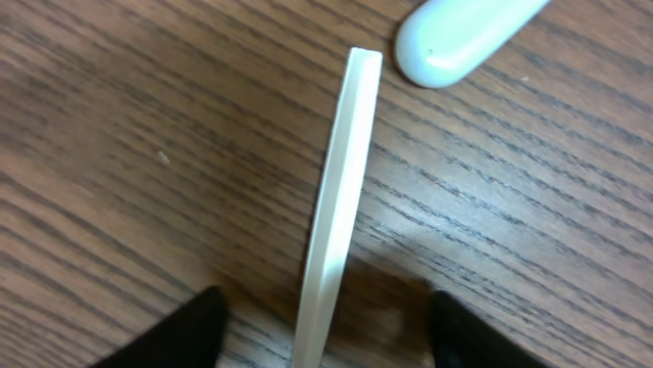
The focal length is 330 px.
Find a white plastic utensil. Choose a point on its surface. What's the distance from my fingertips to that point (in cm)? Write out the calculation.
Where the fingertips would meet: pixel (324, 302), depth ≈ 9.5 cm
White plastic utensil: pixel (334, 218), depth ≈ 9.5 cm
Ahead = object depth - fingertip depth = 9.5 - 9.5 = 0.0 cm
Right of the fingertips ≈ 0.3 cm
Down from the fingertips ≈ -2.4 cm
Total distance = sqrt(ahead^2 + right^2 + down^2) = sqrt(0.0^2 + 0.3^2 + (-2.4)^2) = 2.4 cm
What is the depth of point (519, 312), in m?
0.098
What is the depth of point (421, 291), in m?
0.098
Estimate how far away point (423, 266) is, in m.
0.097
